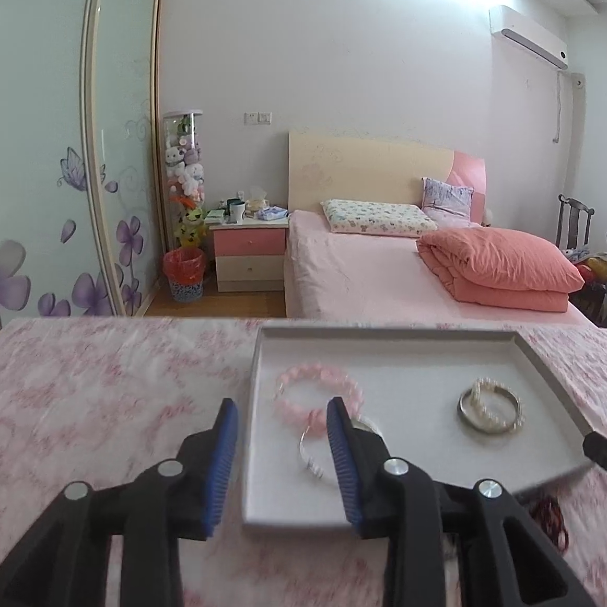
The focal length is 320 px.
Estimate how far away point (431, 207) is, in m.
1.877
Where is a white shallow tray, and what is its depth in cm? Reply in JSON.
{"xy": [413, 374], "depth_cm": 31.4}
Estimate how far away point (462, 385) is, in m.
0.297
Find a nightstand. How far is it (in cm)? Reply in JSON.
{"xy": [251, 248], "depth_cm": 186.3}
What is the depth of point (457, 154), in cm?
179.2
